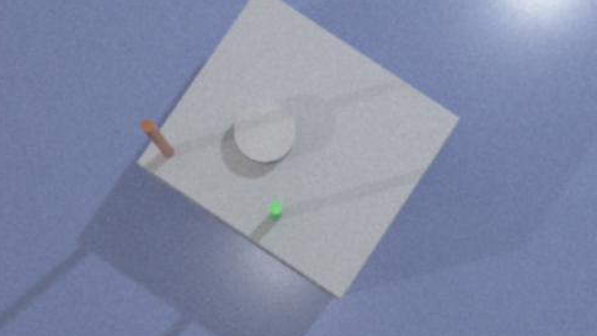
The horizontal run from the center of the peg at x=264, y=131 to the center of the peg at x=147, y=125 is 1.6 in.
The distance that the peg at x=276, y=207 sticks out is 1.2 in.
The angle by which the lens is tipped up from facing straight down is 9 degrees.
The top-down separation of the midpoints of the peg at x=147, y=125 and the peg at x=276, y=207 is 2.0 in.
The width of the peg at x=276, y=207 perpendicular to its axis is 0.2 in.
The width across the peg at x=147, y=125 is 0.2 in.
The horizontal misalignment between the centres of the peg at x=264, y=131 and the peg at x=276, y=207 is 1.3 in.
